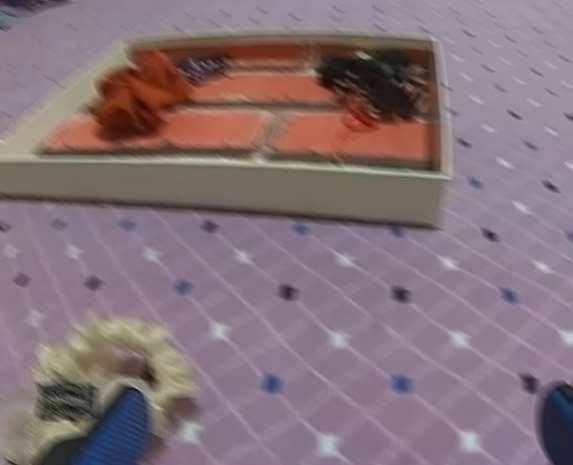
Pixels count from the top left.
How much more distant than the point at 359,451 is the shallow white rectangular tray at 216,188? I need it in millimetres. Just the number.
114
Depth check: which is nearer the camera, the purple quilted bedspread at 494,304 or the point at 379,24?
purple quilted bedspread at 494,304
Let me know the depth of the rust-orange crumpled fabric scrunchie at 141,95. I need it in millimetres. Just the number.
351
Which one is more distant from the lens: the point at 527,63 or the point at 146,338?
point at 527,63
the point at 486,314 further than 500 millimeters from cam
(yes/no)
no
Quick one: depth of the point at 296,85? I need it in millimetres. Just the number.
414
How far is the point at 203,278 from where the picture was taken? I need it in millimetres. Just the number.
240
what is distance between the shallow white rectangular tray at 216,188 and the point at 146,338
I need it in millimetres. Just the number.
118
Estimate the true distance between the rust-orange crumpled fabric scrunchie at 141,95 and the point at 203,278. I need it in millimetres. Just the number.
185
